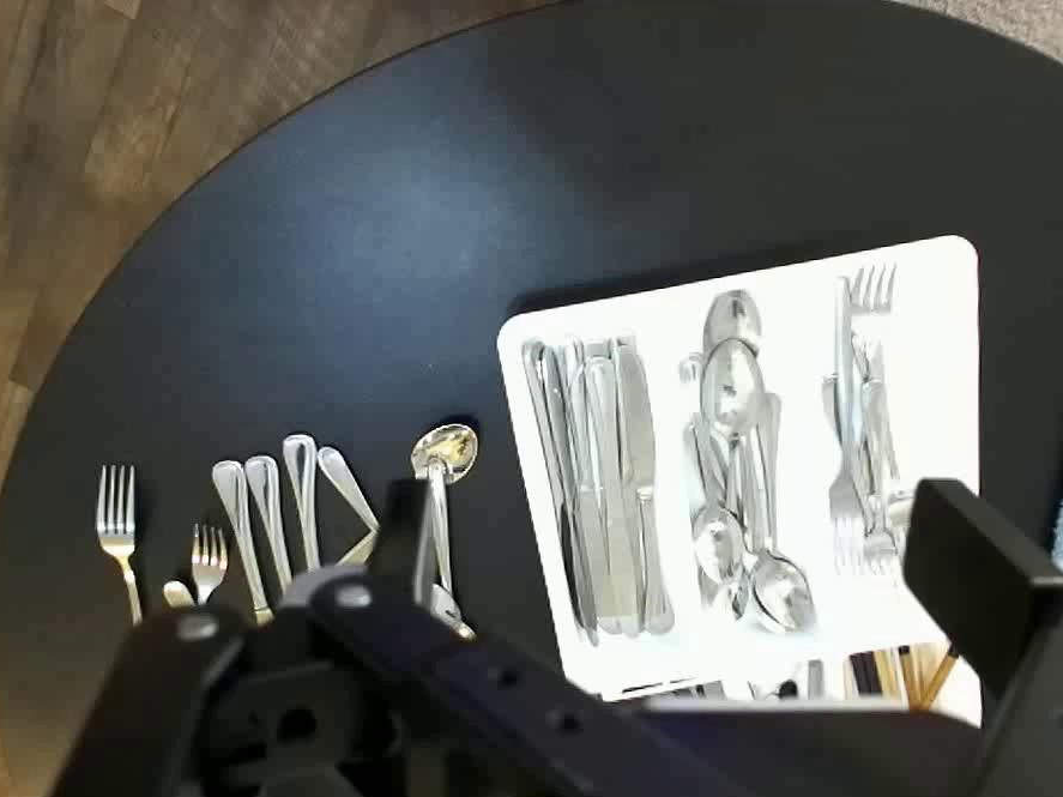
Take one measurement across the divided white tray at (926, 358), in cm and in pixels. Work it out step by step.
Real span ≈ 30.8 cm
Edges: (534, 533), (978, 451)
Span in pixels = √((978 − 534)² + (533 − 451)²) = 452 px
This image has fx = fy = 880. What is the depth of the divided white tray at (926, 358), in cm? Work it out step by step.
Distance from the camera = focal length × real span ÷ span in pixels = 880 × 30.8 ÷ 452 = 60.0 cm
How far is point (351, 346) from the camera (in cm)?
58.9
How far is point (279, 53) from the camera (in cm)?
126.4
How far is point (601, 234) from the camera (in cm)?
56.3
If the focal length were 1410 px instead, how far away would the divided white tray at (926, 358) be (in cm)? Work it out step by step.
Distance from the camera = focal length × real span ÷ span in pixels = 1410 × 30.8 ÷ 452 = 96.1 cm
